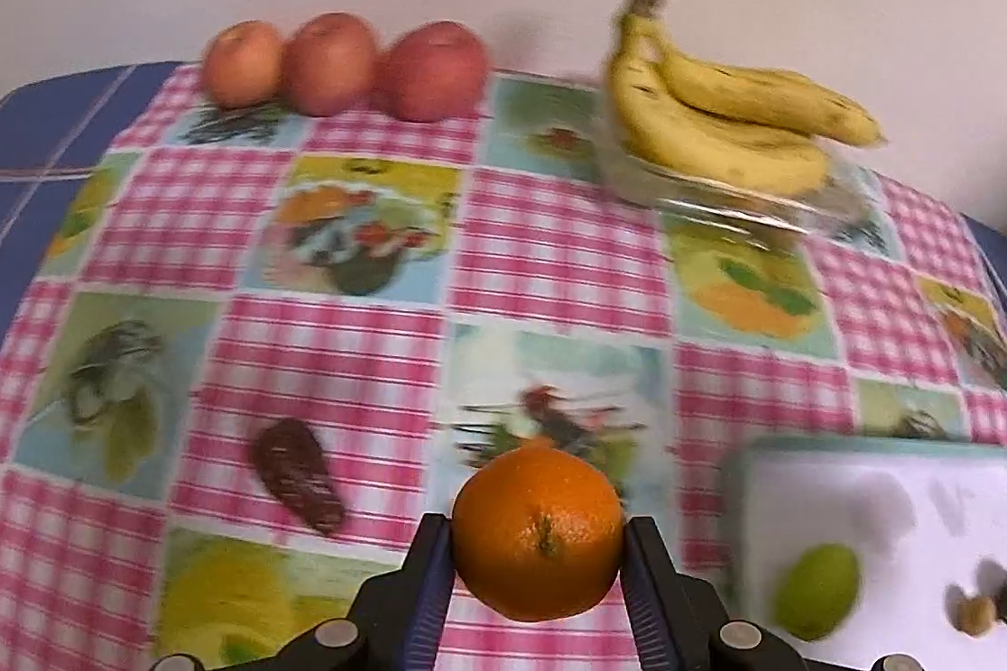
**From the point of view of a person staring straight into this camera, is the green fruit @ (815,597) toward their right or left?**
left

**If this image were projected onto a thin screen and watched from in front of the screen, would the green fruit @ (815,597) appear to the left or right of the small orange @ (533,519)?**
right

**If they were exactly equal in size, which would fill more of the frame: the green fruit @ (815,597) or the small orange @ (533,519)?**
the small orange

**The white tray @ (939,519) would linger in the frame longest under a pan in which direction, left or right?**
right

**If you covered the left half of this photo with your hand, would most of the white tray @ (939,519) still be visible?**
yes

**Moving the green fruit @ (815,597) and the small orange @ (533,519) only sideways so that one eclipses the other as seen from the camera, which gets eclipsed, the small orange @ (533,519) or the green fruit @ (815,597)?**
the green fruit

